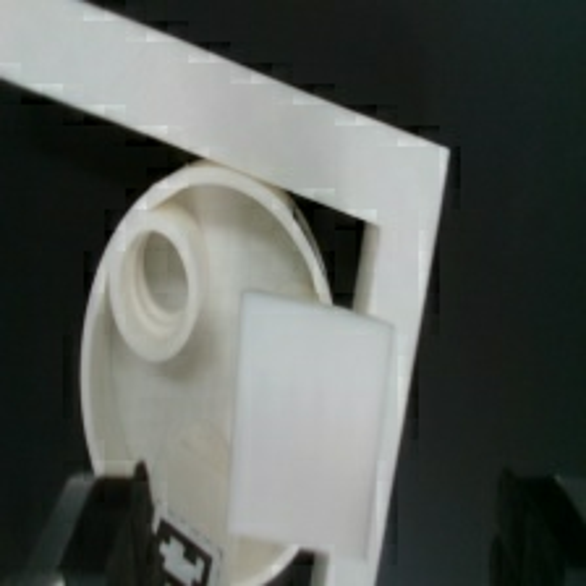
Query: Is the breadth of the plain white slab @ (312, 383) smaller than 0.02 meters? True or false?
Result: False
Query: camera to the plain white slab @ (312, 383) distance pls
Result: Approximately 9.4 centimeters
